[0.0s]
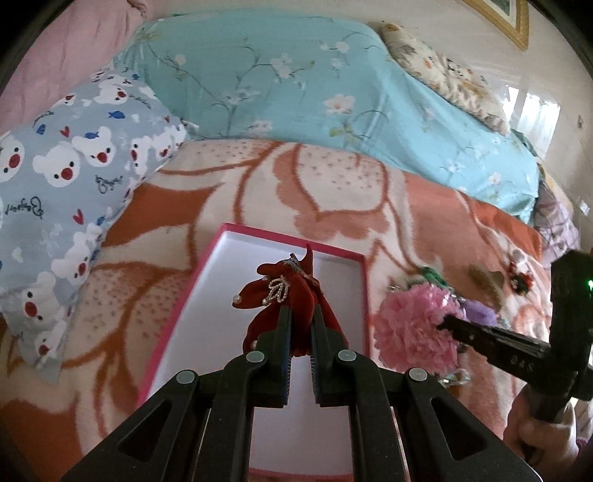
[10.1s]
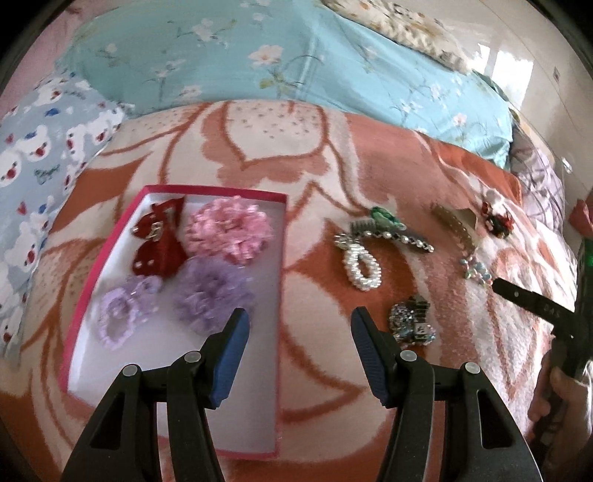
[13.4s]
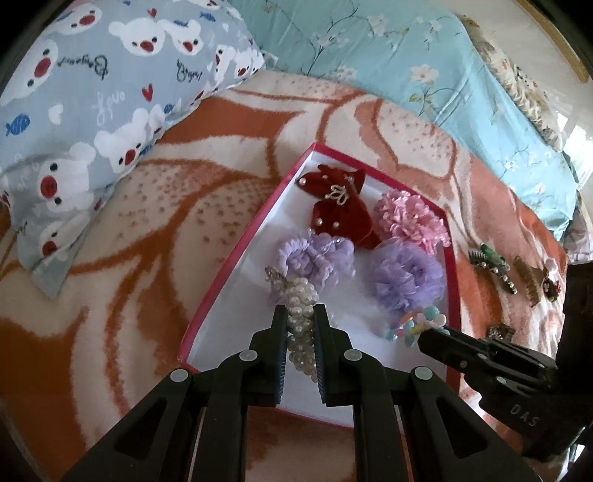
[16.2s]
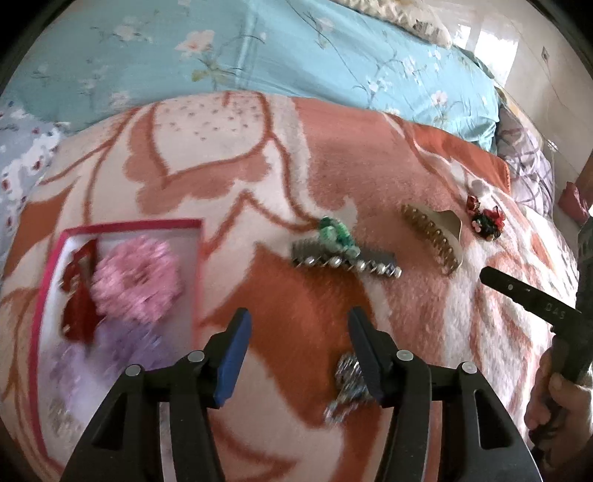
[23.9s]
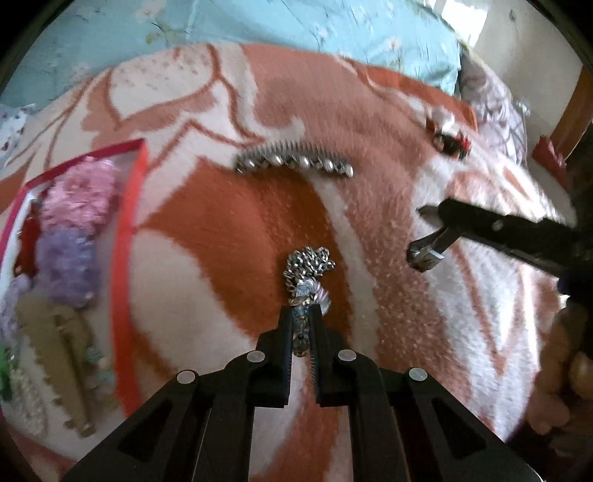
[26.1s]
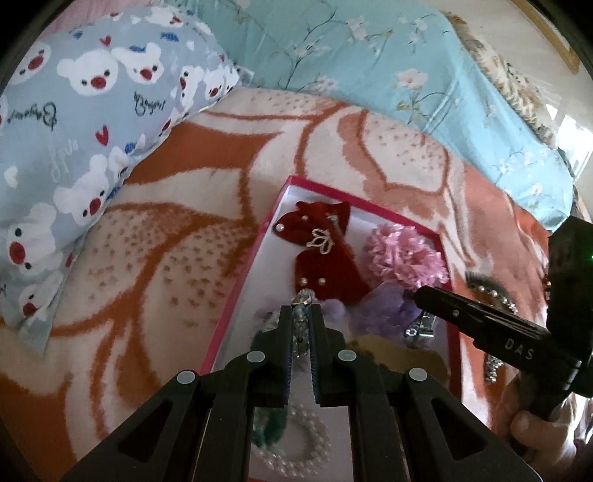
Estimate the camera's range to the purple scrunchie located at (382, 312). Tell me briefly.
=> Approximately 0.181 meters.
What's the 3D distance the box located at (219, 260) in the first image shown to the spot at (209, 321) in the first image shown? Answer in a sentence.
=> I'd say 0.092 meters.
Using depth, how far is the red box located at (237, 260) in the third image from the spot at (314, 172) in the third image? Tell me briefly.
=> 0.161 meters
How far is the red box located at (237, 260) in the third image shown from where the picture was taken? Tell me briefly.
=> About 0.167 meters.
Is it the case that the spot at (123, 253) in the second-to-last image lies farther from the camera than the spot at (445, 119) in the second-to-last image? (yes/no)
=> No
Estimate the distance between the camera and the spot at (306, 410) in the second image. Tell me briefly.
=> 0.163 meters.
